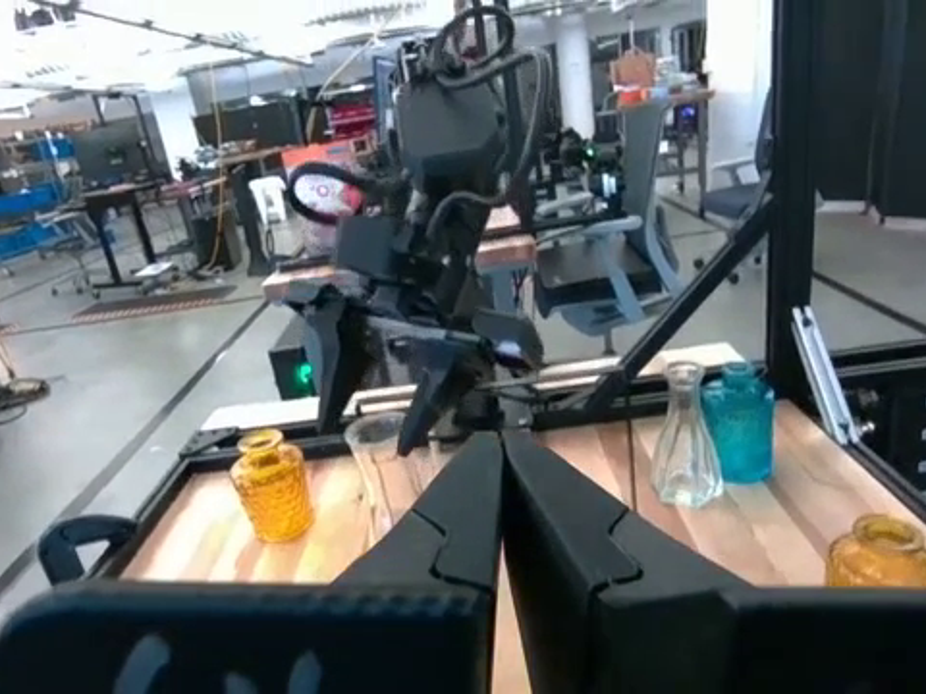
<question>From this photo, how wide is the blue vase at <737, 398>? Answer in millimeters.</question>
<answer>~61 mm</answer>
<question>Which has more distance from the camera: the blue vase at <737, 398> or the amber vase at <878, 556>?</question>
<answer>the blue vase</answer>
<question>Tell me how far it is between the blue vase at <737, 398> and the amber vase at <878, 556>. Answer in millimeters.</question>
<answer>~217 mm</answer>
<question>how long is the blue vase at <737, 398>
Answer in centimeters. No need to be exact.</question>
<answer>~11 cm</answer>
